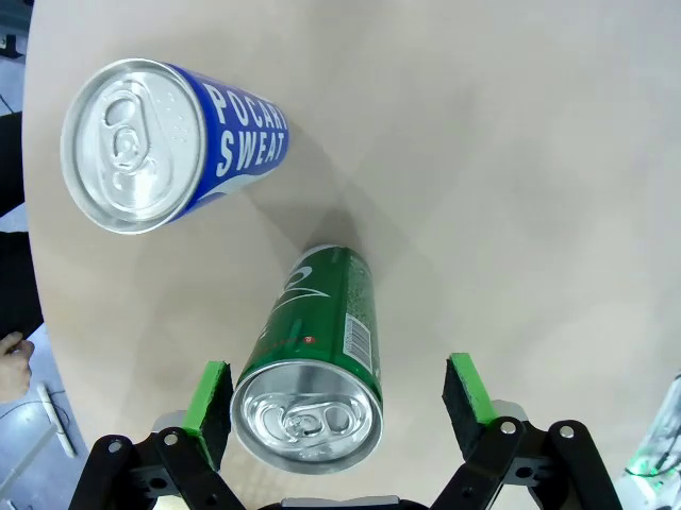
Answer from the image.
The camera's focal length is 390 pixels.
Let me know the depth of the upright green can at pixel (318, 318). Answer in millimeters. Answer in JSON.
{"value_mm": 138}

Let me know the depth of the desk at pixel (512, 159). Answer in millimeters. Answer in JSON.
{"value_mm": 214}

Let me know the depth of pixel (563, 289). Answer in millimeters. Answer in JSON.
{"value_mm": 238}

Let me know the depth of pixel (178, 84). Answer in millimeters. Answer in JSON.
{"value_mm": 92}

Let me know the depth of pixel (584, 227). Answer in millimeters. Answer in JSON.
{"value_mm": 224}

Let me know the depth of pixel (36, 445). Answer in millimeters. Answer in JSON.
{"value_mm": 1329}

